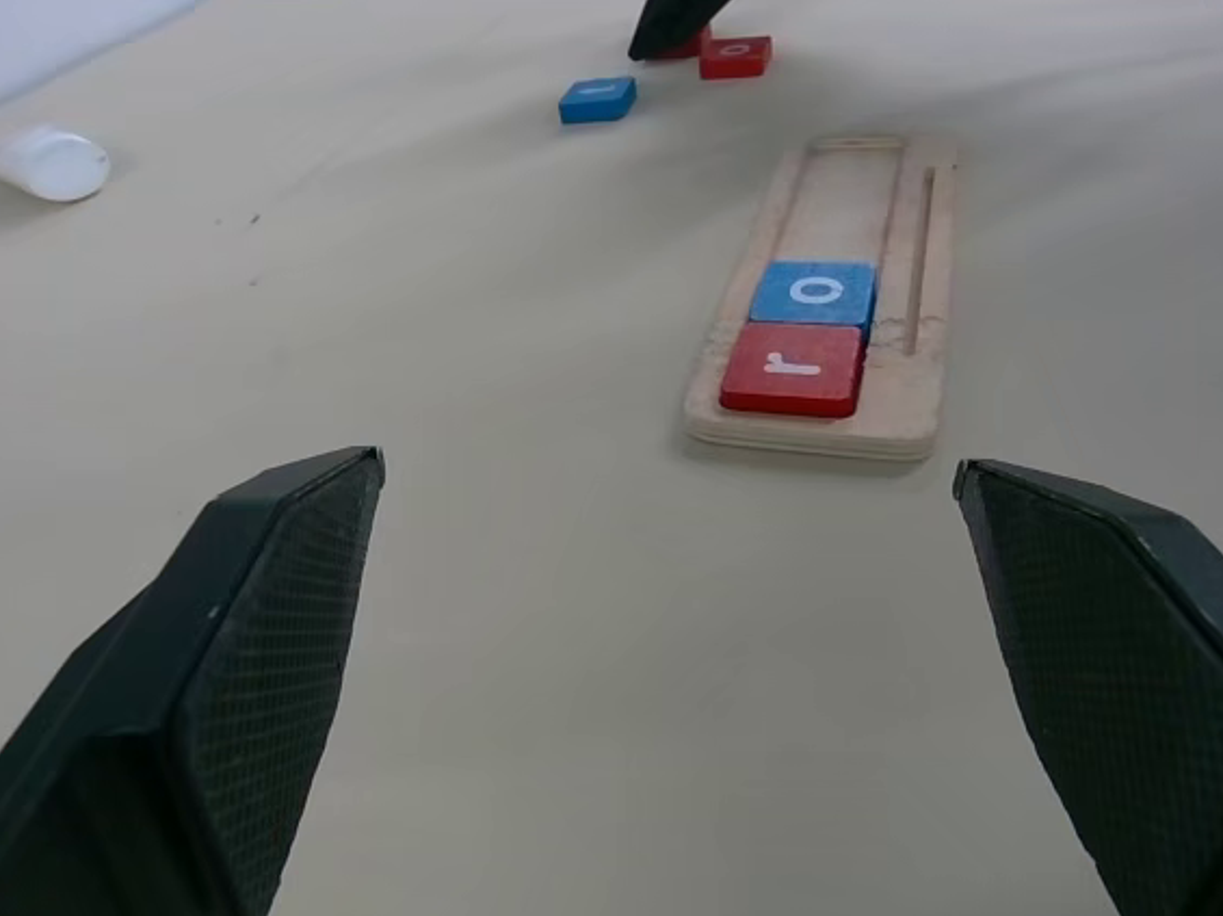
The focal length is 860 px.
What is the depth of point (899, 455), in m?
0.21
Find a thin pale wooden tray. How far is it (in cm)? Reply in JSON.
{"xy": [849, 198], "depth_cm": 30.7}
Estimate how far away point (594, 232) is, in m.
0.33
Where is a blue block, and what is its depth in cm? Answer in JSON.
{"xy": [598, 98], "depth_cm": 40.3}
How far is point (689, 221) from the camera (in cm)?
32.0
